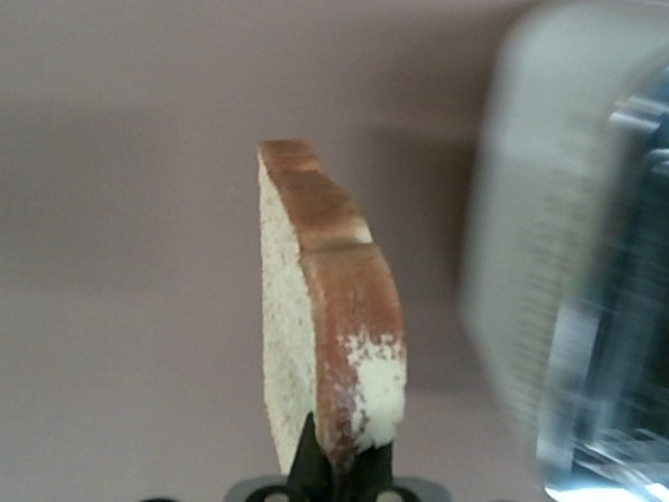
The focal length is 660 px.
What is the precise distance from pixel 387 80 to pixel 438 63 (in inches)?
1.33

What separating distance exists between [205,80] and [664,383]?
30.8 cm

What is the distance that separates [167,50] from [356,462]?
31.9 cm

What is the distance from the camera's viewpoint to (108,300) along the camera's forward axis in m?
0.460

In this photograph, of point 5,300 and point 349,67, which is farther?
point 5,300

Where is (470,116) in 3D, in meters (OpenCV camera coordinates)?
(0.088, -0.087, 0.417)

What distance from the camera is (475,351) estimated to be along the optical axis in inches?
19.54

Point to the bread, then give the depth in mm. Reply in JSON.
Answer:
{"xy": [327, 320], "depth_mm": 132}

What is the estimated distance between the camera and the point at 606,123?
0.835 ft

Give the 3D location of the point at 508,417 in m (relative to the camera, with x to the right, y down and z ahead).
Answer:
(0.140, 0.134, 0.526)

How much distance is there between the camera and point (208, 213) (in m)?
0.437

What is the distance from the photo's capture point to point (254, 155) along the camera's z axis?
422 millimetres

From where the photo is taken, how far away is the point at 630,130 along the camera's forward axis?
24.3cm

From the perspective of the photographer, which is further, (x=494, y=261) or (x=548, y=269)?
(x=494, y=261)

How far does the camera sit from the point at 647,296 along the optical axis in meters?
0.273

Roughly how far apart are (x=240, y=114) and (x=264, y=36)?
0.050 metres

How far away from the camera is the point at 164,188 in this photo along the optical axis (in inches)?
16.86
